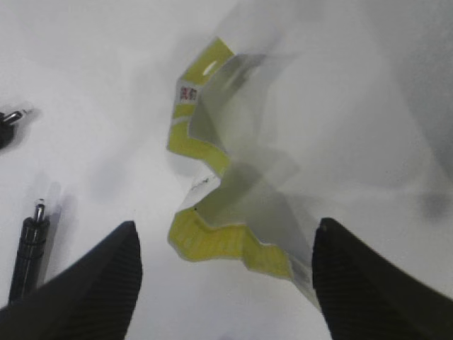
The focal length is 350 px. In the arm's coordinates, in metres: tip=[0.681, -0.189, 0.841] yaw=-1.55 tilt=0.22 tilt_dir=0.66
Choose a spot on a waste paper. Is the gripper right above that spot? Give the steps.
Waste paper: at (226, 192)
Going straight down, the gripper lands at: (234, 188)
Offset right in the picture ≈ -0.004 m
Offset up in the picture ≈ -0.003 m
Picture right, in the arm's axes = (cos(yaw), sin(yaw)) = (cos(-1.55), sin(-1.55)) = (0.021, -1.000)
Picture up, in the arm's axes = (-sin(yaw), cos(yaw)) = (1.000, 0.021)
Move = offset right × picture right + offset up × picture up = -0.004 × (0.021, -1.000) + (-0.003) × (1.000, 0.021) = (-0.003, 0.004) m
New position = tip + move = (0.681, -0.189) + (-0.003, 0.004) = (0.678, -0.185) m
Length of the move = √((-0.003)² + 0.004²) = 0.005 m
Lined up (within 0.02 m)? 0.005 < 0.02, so yes
